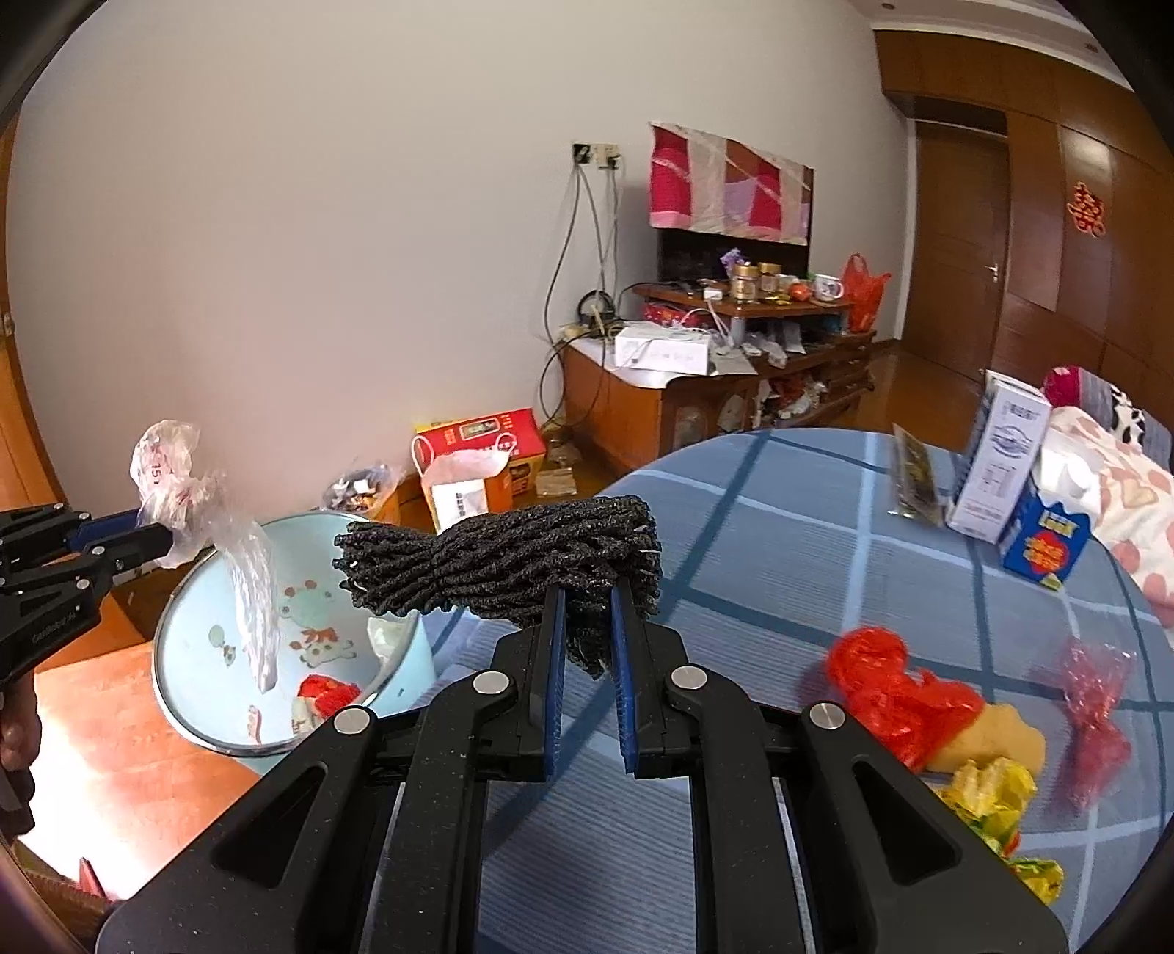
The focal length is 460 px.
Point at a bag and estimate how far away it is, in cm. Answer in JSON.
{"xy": [462, 485], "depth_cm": 102.0}
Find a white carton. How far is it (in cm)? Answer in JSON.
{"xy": [646, 346], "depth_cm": 110.6}
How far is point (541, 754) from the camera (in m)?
0.06
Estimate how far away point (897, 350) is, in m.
3.08
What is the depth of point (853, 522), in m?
0.30
